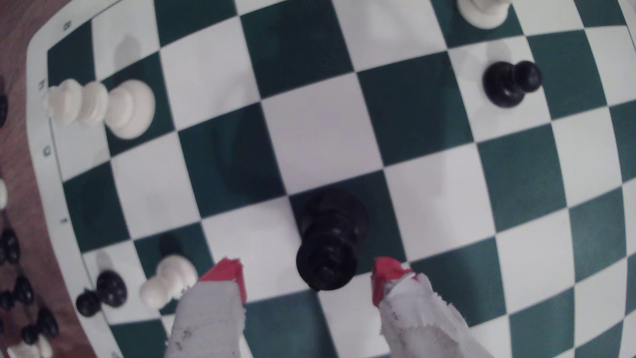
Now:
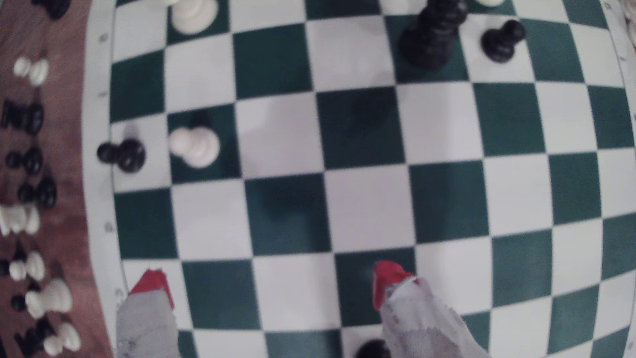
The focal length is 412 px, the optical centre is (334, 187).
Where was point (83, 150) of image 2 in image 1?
[65, 281]
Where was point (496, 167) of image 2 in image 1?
[515, 237]
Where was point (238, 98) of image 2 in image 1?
[202, 216]
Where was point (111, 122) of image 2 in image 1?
[82, 252]
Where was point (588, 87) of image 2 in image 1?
[611, 108]
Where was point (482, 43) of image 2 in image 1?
[484, 84]
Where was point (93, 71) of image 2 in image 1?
[48, 193]
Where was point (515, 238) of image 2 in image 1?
[539, 305]
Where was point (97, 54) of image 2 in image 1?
[46, 171]
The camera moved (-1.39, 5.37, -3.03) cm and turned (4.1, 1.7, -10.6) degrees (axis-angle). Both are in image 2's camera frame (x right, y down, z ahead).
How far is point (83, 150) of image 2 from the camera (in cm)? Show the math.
Match in image 1: (65, 281)
Lens distortion: too large to triangulate
Estimated depth ≈ 18.6 cm
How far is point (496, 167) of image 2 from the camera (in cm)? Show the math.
Match in image 1: (515, 237)
Lens distortion: too large to triangulate
Estimated depth ≈ 18.1 cm
